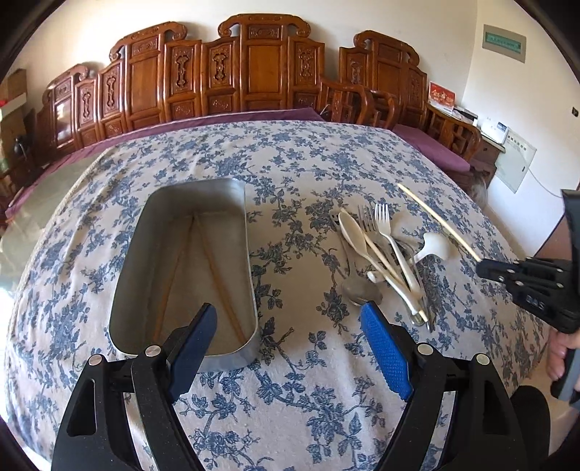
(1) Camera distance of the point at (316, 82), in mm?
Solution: 1041
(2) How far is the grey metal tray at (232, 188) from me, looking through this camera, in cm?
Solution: 26.8
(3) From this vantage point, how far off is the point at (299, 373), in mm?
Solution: 169
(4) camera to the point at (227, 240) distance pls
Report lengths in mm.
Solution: 265
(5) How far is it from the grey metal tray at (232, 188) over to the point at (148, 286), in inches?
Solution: 6.1
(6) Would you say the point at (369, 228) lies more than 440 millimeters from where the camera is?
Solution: no
